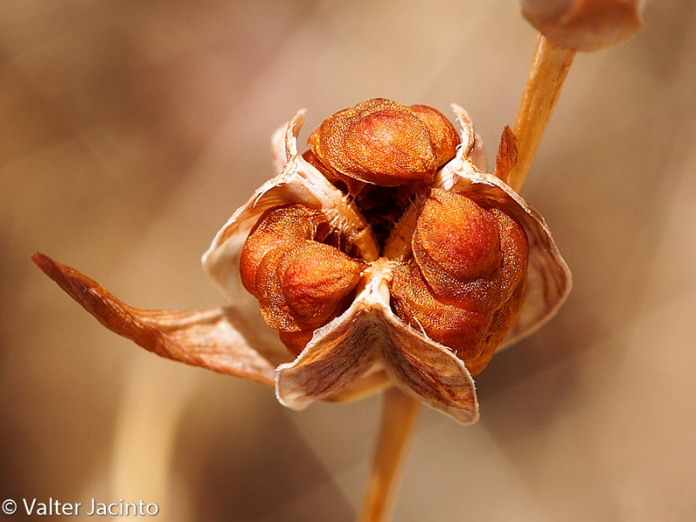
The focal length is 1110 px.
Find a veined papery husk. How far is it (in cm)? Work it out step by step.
Pixel: (370, 314)
Edges: (205, 270), (563, 298)
Size in the image = sqrt((563 - 205)^2 + (298 - 270)^2) = 359 px
True size: about 1.2 cm
Depth = focal length * true size / size in the image = 1110 * 1.2 / 359 = 3.7 cm
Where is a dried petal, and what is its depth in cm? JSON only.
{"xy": [172, 328], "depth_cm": 4.0}
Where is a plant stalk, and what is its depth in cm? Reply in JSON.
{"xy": [538, 103], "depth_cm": 3.6}
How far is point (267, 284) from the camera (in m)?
0.04
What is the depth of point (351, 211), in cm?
3.6
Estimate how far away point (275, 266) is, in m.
0.04
